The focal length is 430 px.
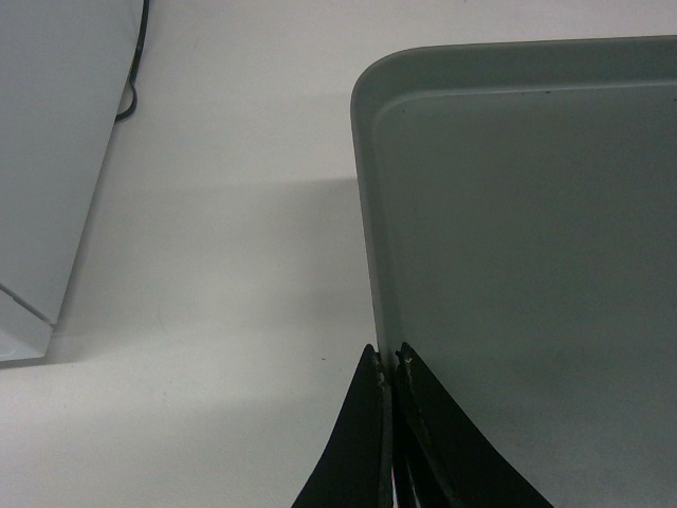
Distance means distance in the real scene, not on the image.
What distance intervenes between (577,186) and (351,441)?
0.12 metres

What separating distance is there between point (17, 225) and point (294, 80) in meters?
0.21

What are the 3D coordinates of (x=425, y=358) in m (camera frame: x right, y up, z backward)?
(0.021, -0.025, -0.110)

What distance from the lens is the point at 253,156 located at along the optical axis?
27.3 centimetres

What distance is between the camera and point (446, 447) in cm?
6.8

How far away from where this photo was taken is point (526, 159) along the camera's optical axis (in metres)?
0.15

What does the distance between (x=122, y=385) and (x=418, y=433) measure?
158 millimetres

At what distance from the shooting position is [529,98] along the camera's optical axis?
0.553 feet

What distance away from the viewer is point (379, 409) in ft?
0.25

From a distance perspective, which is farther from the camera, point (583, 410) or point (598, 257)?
point (598, 257)

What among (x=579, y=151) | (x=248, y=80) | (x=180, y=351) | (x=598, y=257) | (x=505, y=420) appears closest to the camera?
(x=505, y=420)

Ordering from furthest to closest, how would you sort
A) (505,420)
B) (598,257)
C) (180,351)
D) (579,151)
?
1. (180,351)
2. (579,151)
3. (598,257)
4. (505,420)

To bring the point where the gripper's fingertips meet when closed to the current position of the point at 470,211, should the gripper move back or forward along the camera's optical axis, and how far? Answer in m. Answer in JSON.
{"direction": "forward", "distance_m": 0.039}

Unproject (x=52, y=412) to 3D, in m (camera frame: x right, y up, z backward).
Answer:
(-0.124, -0.064, -0.178)

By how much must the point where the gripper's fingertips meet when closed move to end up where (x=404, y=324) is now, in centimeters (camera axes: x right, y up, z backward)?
(0.7, 0.5, -1.5)

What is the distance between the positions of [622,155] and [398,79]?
0.281 ft

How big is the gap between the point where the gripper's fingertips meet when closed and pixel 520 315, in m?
0.04

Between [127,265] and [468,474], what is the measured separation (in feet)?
0.69

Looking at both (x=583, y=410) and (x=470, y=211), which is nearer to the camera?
(x=583, y=410)

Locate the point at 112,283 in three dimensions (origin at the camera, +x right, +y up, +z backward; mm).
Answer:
(-119, -12, -216)

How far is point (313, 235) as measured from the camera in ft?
0.77

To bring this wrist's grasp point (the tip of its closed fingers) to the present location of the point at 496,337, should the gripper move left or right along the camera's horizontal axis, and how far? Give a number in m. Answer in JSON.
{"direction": "right", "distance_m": 0.032}

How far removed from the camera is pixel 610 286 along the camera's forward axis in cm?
12.1

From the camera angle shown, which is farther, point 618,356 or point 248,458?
point 248,458

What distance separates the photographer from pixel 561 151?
0.15m

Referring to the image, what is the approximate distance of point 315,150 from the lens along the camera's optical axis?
274mm
